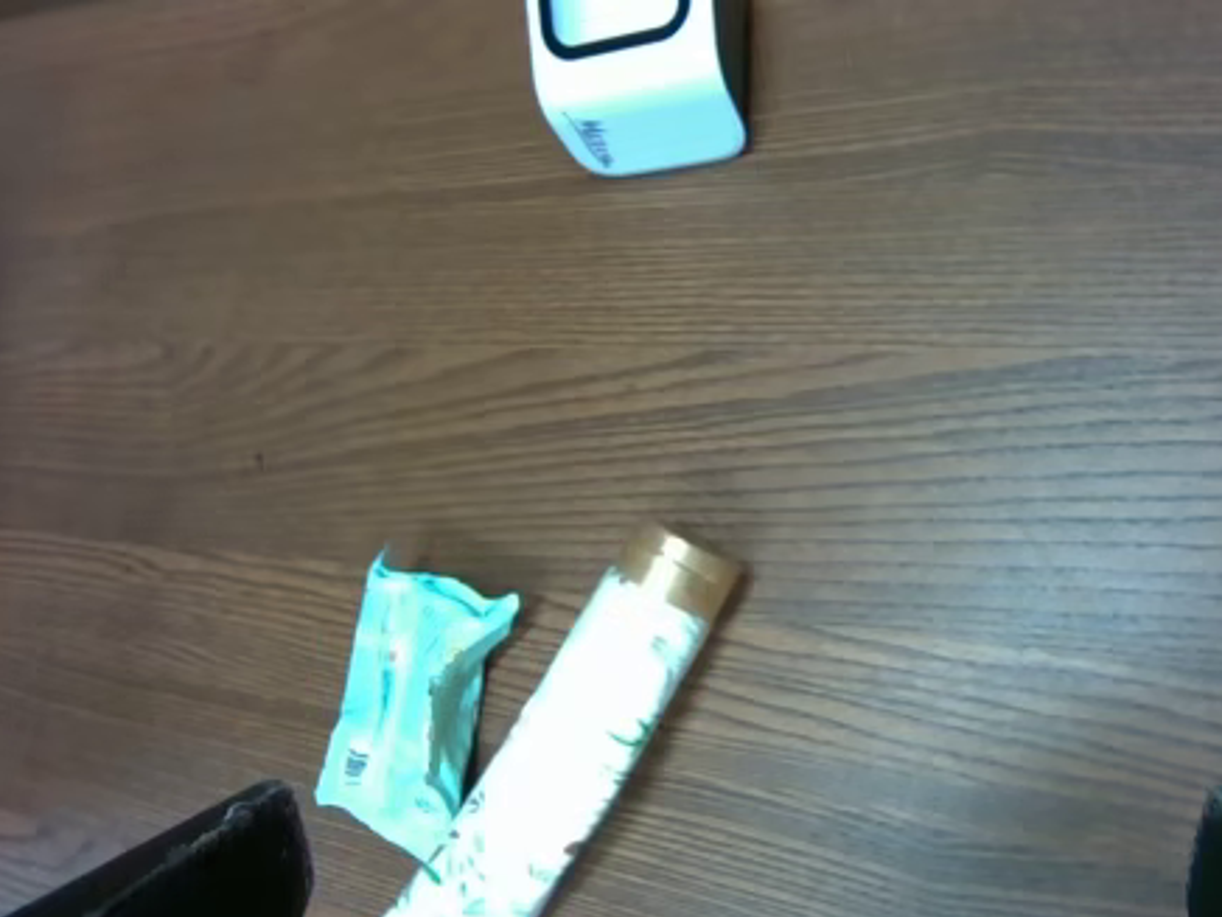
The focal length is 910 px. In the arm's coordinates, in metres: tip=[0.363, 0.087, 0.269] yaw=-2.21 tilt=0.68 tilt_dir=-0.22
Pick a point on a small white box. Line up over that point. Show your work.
Small white box: pixel (637, 60)
Going straight down, the gripper lands at: (975, 716)
Offset right in the picture ≈ -0.125 m
Offset up in the picture ≈ 0.277 m
Picture right, in the arm's axes = (cos(yaw), sin(yaw)) = (cos(-2.21), sin(-2.21)) = (-0.597, -0.803)
Picture up, in the arm's axes = (-sin(yaw), cos(yaw)) = (0.803, -0.597)
Move = offset right × picture right + offset up × picture up = -0.125 × (-0.597, -0.803) + 0.277 × (0.803, -0.597) = (0.297, -0.065) m
New position = tip + move = (0.363, 0.087) + (0.297, -0.065) = (0.660, 0.022) m
Length of the move = √(0.297² + (-0.065)²) = 0.304 m
Lined up before moving (within 0.02 m)? 0.304 ≥ 0.02, so no
